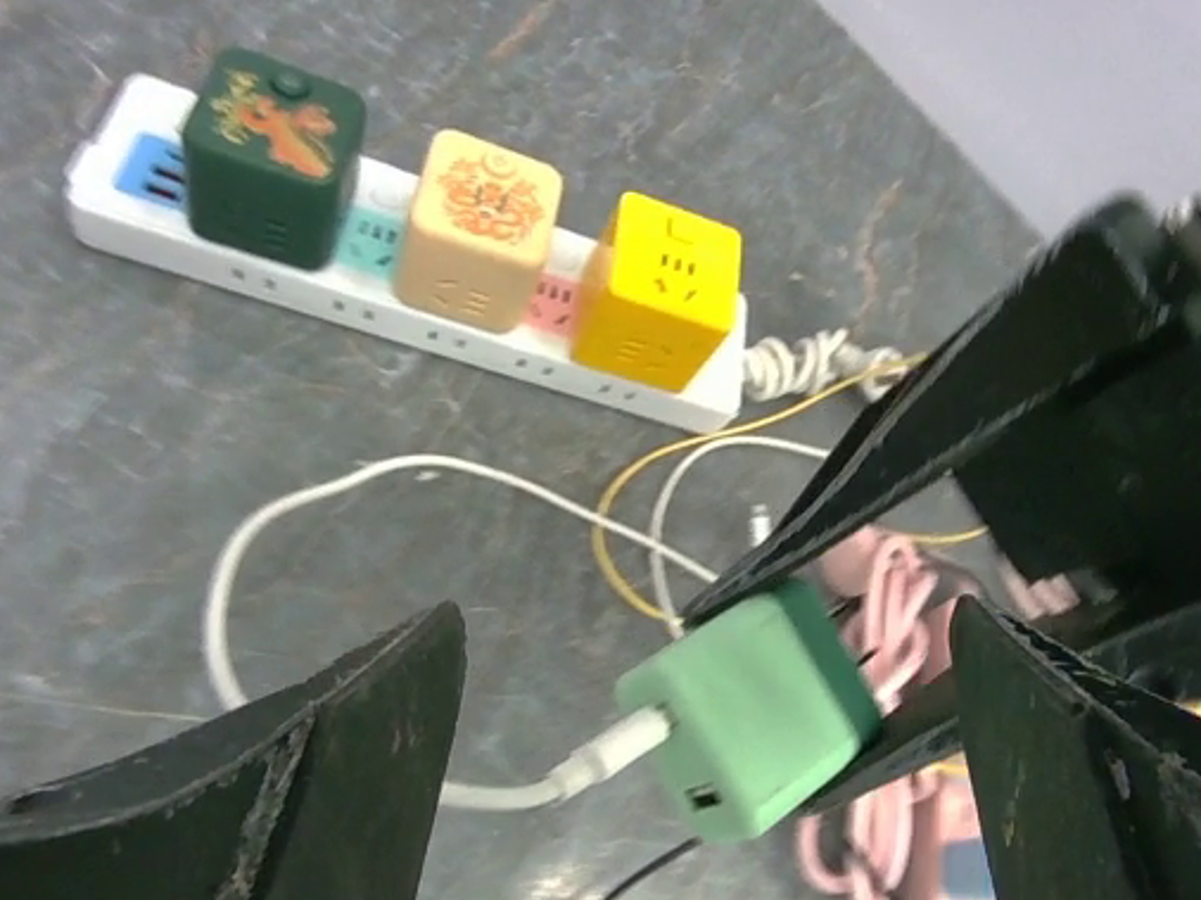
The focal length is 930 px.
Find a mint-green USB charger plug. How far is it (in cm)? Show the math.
Location: (767, 706)
Opposite edges: (660, 771), (850, 659)
Apparent span = √((850 - 660)² + (771 - 659)²) = 221 px
Physical span ≈ 4.7 cm
Distance from the camera = focal length × physical span / apparent span = 930 × 4.7 / 221 = 19.8 cm
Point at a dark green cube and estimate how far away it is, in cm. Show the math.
Location: (271, 136)
Opposite edges: (238, 247), (299, 70)
Apparent span = √((299 - 238)² + (247 - 70)²) = 187 px
Physical span ≈ 7.5 cm
Distance from the camera = focal length × physical span / apparent span = 930 × 7.5 / 187 = 37.3 cm
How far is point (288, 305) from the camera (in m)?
0.413
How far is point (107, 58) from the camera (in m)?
0.430
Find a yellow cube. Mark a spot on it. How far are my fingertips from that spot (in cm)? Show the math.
Where the fingertips would meet: at (705, 613), depth ≈ 14.9 cm
Yellow cube: at (658, 305), depth ≈ 39.6 cm
Forward = object depth - fingertip depth = 39.6 - 14.9 = 24.7 cm
Right of the fingertips ≈ -2.3 cm
Down from the fingertips ≈ -10.0 cm
Total distance = √(forward² + right² + down²) = √(24.7² + (-2.3)² + (-10.0)²) = 26.7 cm
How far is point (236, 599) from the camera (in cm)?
35.9
